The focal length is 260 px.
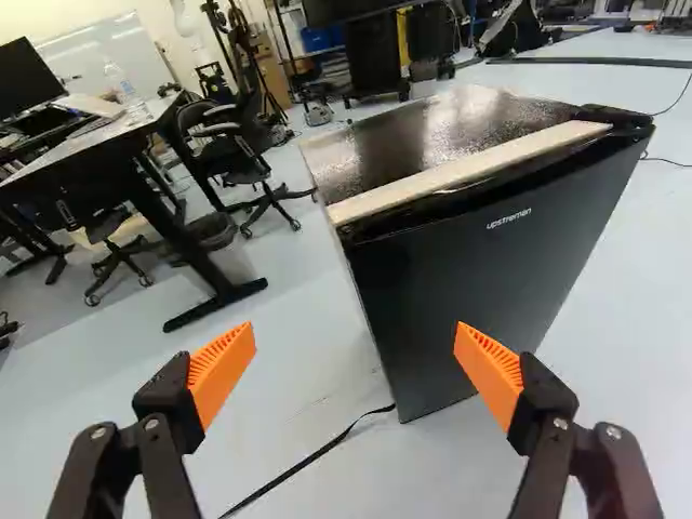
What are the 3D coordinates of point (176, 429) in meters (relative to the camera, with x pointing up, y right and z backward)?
(-0.066, -0.075, -0.106)

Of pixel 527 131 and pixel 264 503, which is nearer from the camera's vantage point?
pixel 527 131

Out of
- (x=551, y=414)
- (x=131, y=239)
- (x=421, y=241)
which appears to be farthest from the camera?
(x=131, y=239)

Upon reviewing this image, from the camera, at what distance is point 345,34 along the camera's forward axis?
3220 mm

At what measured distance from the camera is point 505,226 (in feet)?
1.210

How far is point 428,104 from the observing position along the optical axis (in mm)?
585

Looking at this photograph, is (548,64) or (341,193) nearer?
(341,193)

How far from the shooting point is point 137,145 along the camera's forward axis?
0.614 m

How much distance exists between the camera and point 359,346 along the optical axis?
3.539ft

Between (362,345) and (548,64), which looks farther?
(548,64)

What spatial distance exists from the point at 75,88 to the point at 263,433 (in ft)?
14.459

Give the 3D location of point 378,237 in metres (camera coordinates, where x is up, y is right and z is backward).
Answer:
(0.041, 0.028, -0.320)

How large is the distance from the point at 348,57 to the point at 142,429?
4.418 m

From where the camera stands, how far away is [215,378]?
13.3cm

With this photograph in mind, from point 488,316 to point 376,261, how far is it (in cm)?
32.6

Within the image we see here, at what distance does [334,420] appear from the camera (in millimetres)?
902

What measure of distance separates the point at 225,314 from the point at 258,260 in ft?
1.361

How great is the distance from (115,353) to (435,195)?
1790 mm

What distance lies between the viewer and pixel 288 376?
105.0 cm

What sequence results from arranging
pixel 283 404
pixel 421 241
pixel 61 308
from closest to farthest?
1. pixel 421 241
2. pixel 283 404
3. pixel 61 308

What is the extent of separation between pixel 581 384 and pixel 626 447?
1.008 metres

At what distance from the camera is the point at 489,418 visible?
80.9 cm

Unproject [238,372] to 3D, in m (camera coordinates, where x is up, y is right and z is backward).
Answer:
(-0.063, -0.073, -0.159)
